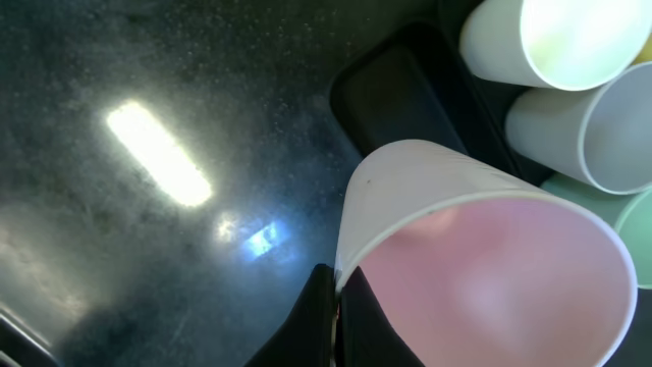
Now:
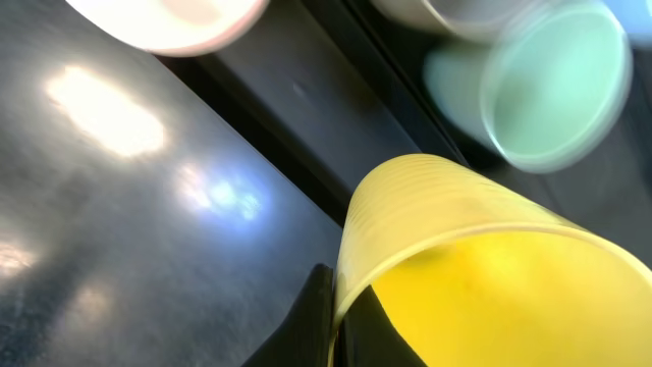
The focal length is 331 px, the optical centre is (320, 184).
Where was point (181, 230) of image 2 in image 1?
hidden
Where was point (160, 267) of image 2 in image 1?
hidden
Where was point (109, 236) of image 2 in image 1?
[263, 293]
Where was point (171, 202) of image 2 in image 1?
hidden
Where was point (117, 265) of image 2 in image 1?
[261, 318]
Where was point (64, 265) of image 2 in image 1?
[222, 312]
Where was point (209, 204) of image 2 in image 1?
hidden
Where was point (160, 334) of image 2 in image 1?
out of view
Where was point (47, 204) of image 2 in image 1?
[228, 262]
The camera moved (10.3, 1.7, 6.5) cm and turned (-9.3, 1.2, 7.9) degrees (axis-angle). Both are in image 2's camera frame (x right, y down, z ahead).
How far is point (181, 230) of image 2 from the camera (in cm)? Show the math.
Match in image 1: hidden, so can't triangulate
Estimated depth ~ 24.0 cm
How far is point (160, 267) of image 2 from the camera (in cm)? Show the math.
Match in image 1: hidden, so can't triangulate
Estimated depth ~ 24.6 cm
